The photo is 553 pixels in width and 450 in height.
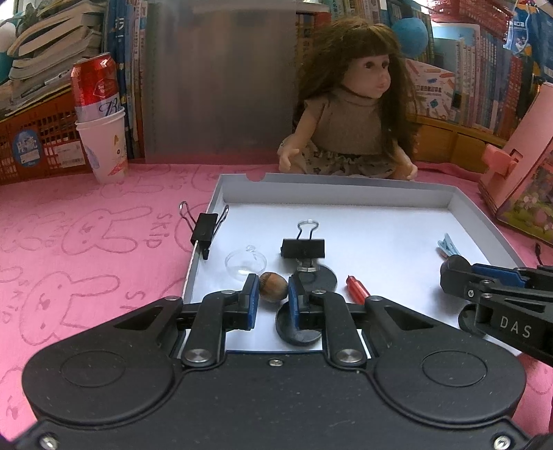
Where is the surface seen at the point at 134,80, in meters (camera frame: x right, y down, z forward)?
(-0.213, -0.208, 0.308)

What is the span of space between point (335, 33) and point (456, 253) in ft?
0.90

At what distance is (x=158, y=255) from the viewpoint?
0.690 feet

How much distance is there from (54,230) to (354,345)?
327mm

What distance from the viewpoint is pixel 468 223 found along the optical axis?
25.7 cm

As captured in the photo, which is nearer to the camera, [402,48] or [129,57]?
[129,57]

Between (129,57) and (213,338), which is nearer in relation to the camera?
(213,338)

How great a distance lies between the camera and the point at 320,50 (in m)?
0.25

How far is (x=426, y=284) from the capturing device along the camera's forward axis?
0.20 m

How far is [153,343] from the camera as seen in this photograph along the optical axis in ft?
0.20

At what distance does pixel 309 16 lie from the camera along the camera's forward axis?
0.29 meters

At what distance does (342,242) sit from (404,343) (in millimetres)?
180

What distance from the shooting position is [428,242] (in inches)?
9.48

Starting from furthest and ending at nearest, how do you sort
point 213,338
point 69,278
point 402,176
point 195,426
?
point 402,176 > point 69,278 > point 213,338 > point 195,426

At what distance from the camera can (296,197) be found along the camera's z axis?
0.28 m

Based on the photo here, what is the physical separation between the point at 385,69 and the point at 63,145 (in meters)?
0.51

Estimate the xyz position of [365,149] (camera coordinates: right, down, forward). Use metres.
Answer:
(0.120, -0.091, 0.319)

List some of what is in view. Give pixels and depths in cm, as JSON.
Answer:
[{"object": "pink rabbit-print cloth", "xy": [86, 242], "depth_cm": 21.4}, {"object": "white floor", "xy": [397, 242], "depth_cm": 23.9}, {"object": "small brown acorn", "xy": [273, 286], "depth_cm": 15.3}]
